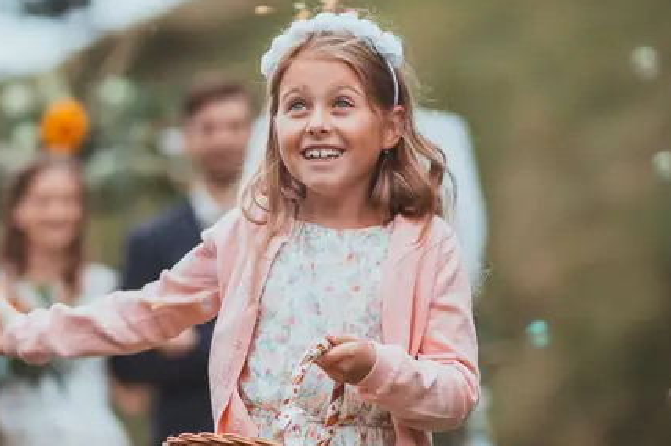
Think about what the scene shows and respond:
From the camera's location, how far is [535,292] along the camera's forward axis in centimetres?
970

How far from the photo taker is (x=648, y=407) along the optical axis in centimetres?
946

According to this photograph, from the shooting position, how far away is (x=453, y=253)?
8.27 ft

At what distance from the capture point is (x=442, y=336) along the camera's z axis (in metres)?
2.43

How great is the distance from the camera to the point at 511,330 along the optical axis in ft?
31.3

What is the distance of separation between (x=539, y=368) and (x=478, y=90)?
1.66 m

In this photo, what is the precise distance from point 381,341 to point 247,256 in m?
0.25

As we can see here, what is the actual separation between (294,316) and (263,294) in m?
0.06

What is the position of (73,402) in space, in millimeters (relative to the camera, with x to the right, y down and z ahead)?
(-760, 521, 4855)

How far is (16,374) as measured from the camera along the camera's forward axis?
4.66 metres

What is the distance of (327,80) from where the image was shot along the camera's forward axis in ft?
8.28

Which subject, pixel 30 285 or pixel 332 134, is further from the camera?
pixel 30 285

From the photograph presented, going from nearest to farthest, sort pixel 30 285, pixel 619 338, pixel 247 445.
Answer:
pixel 247 445
pixel 30 285
pixel 619 338

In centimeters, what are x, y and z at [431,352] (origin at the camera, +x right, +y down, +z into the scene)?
(14, 19, 242)

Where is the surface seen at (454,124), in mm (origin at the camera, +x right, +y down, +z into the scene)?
(315, -260, 4487)

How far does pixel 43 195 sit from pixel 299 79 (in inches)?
105

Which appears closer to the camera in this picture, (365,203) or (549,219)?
(365,203)

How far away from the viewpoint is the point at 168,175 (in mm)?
5626

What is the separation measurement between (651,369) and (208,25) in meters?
3.13

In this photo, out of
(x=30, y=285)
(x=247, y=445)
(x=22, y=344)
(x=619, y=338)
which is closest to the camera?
(x=247, y=445)

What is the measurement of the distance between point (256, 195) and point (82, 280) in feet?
8.27

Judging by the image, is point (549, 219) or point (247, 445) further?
point (549, 219)

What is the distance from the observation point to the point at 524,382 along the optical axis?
9511 mm
